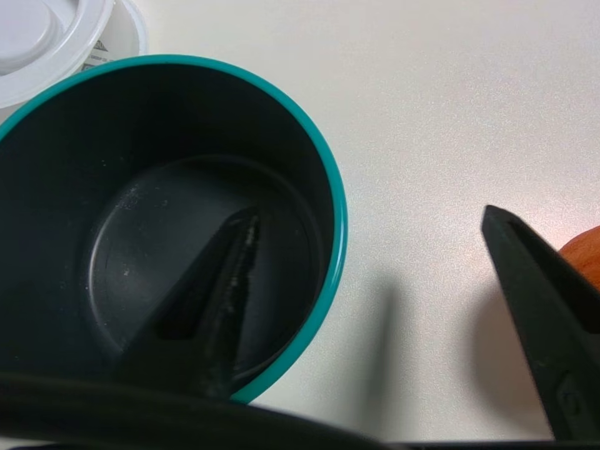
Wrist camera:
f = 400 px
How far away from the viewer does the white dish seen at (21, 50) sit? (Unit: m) 0.187
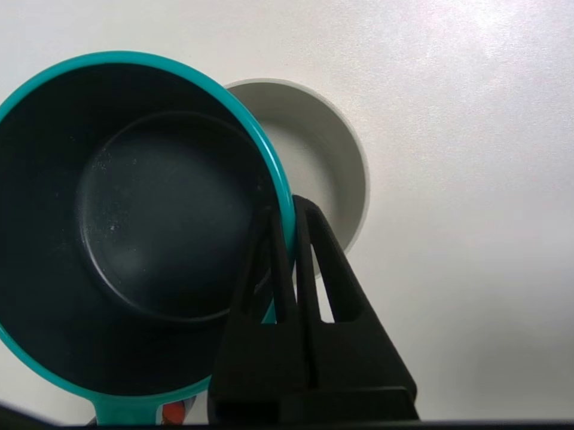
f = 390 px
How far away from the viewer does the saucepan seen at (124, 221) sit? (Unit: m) 0.174
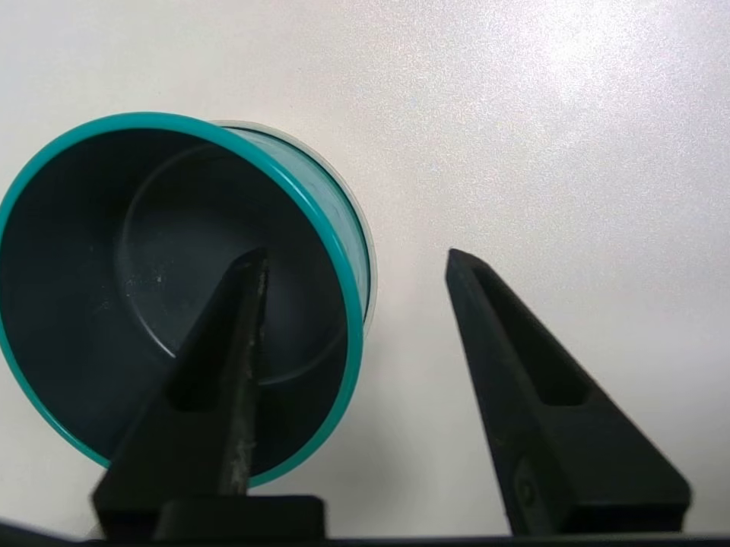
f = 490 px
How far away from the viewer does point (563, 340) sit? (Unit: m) 0.229
